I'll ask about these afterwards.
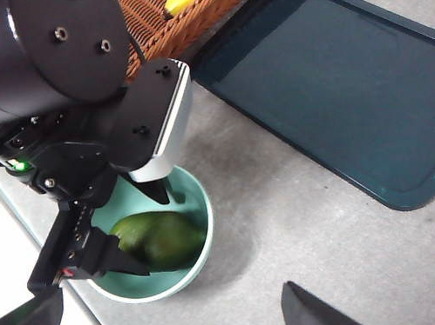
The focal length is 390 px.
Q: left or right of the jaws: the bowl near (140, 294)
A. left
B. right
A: A.
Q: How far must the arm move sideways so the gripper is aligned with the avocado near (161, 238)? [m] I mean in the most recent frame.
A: left by 0.009 m
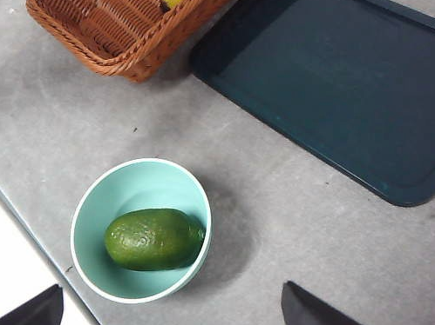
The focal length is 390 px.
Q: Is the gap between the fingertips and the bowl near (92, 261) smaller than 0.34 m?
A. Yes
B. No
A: A.
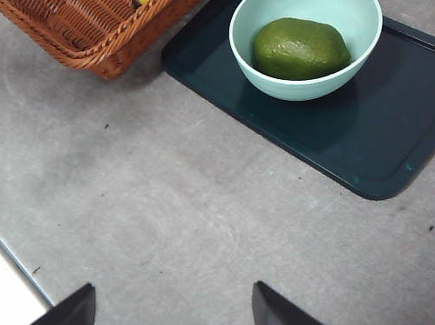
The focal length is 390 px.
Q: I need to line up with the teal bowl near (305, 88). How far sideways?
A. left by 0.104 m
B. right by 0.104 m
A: B.
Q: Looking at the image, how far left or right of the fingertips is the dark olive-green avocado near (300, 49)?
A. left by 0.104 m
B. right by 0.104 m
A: B.
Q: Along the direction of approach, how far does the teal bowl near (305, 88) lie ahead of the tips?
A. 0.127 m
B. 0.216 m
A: B.
